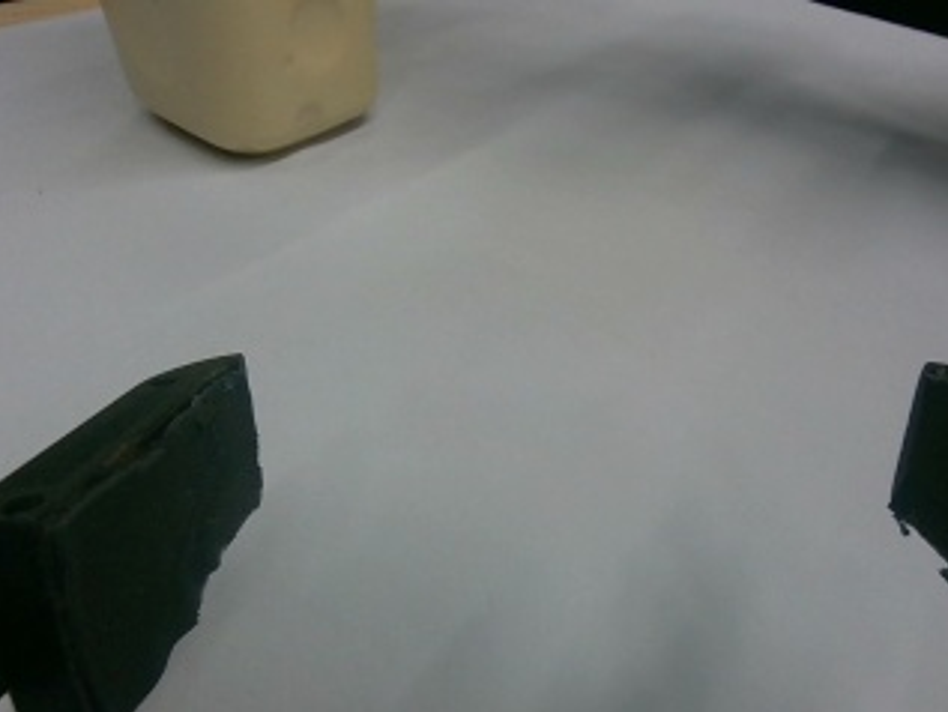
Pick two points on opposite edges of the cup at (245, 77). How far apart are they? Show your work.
Real size ≈ 9.7 cm
Edges: (127, 77), (375, 77)
Size in pixels = 375 − 127 = 248 px
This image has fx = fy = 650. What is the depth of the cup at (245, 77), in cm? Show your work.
Depth = focal length × real size / size in pixels = 650 × 9.7 / 248 = 25.4 cm
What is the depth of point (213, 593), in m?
0.14
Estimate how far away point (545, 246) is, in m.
0.24
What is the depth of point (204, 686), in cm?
12.4
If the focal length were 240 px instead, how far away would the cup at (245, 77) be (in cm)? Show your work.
Depth = focal length × real size / size in pixels = 240 × 9.7 / 248 = 9.4 cm
